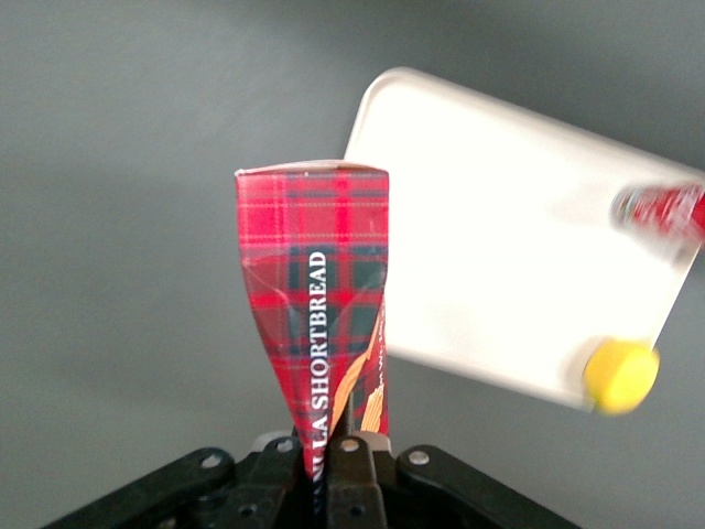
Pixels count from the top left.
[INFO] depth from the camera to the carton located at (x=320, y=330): 11.2 cm
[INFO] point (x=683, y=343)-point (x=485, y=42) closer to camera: point (x=485, y=42)
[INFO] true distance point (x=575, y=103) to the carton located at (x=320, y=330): 41.9 cm
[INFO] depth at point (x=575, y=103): 41.6 cm
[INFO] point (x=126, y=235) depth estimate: 42.7 cm
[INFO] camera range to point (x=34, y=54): 39.2 cm
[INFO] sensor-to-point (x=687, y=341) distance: 47.1 cm
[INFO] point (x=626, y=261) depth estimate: 45.1 cm
